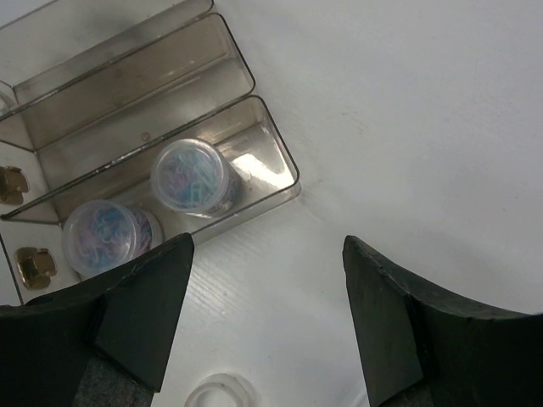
Q: What's the range from the camera to the surface at (377, 58)?
(A) 111.0 cm (B) 58.3 cm (C) 211.1 cm (D) 30.7 cm
A: (D)
Q: I'd like the distance from the camera to the surface at (53, 324).
(A) 2.9 cm (B) 6.0 cm
A: (B)
Q: Estimate how far from the lens the surface at (366, 15) is.
(A) 15.1 cm (B) 7.3 cm (C) 64.8 cm (D) 31.3 cm
A: (D)
Q: How far is the surface at (156, 102) from where the picture was taken?
(A) 17.3 cm (B) 59.8 cm (C) 32.2 cm
A: (C)
